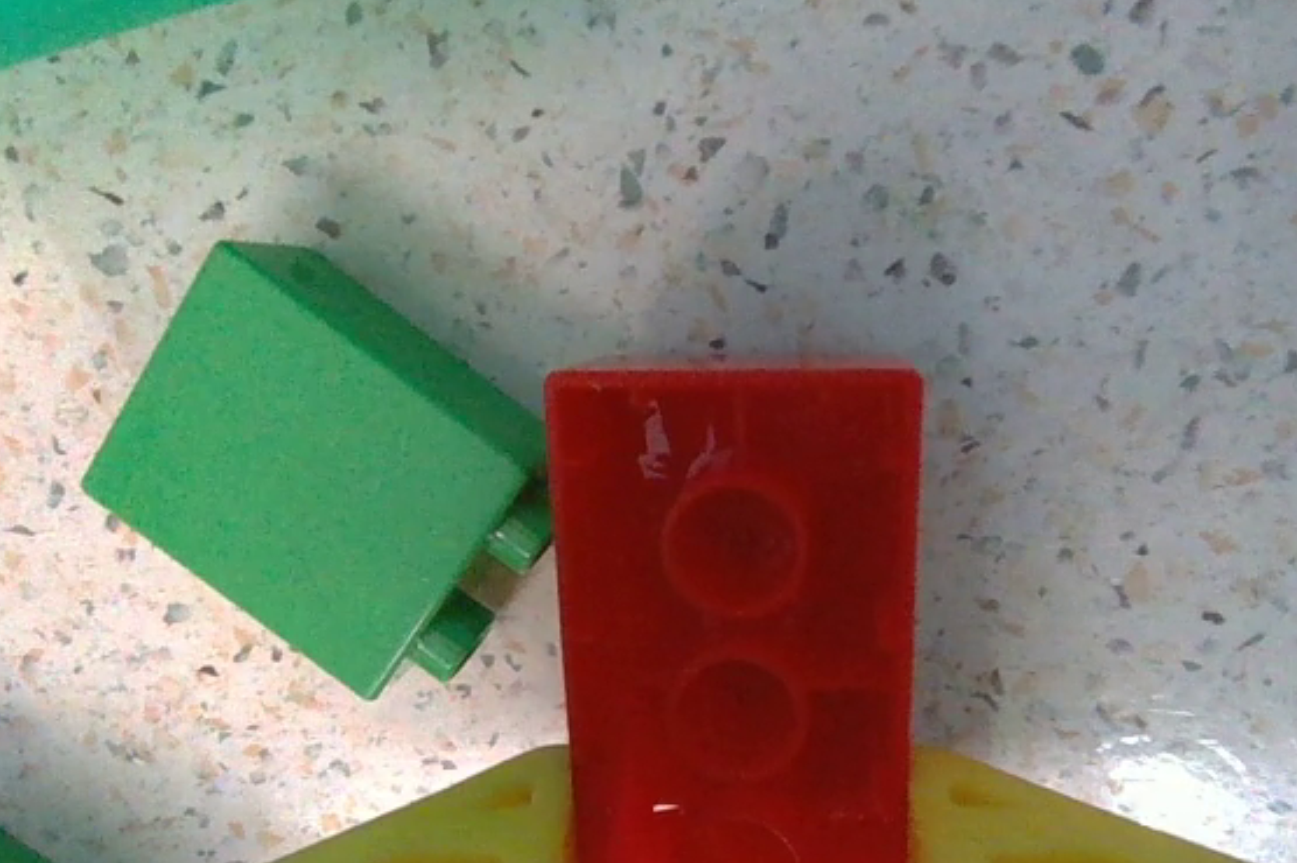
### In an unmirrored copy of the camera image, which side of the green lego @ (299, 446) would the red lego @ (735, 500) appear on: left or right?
Right

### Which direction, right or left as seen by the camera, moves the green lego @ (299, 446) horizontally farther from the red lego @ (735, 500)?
Left

